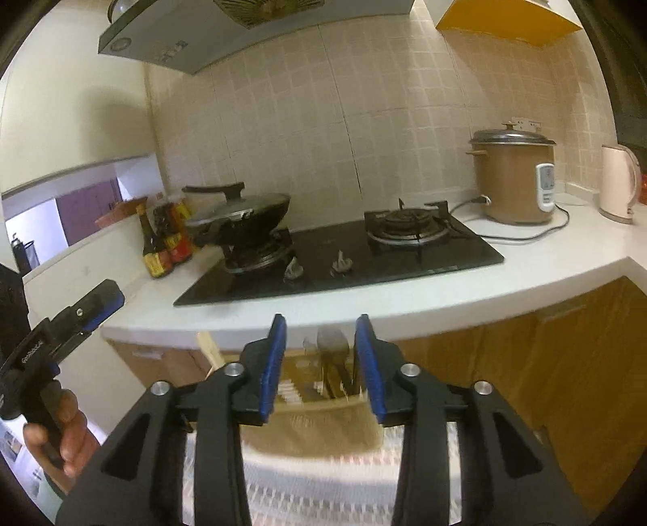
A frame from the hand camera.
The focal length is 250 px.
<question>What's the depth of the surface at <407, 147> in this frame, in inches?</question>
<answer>30.0 inches.</answer>
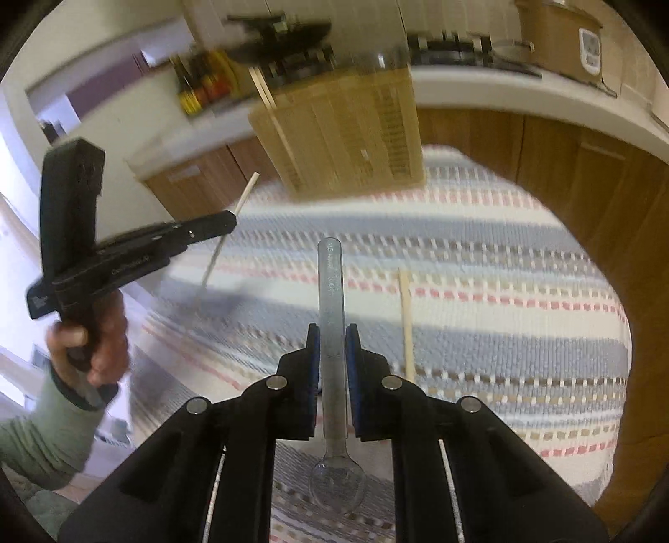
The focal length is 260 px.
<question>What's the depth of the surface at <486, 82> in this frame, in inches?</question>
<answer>10.0 inches.</answer>
